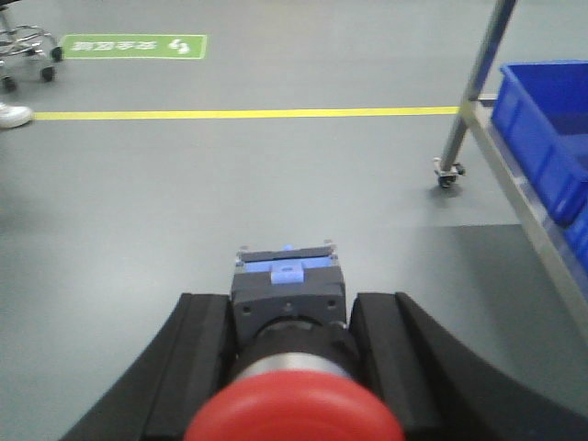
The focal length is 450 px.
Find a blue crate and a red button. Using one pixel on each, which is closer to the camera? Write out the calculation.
Blue crate: pixel (539, 115), depth: about 109.8 cm
Red button: pixel (280, 404), depth: about 7.4 cm
Depths: 7.4 < 109.8
Closer to the camera: red button
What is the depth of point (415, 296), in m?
1.368
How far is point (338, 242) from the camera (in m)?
1.515
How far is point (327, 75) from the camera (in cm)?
226.6
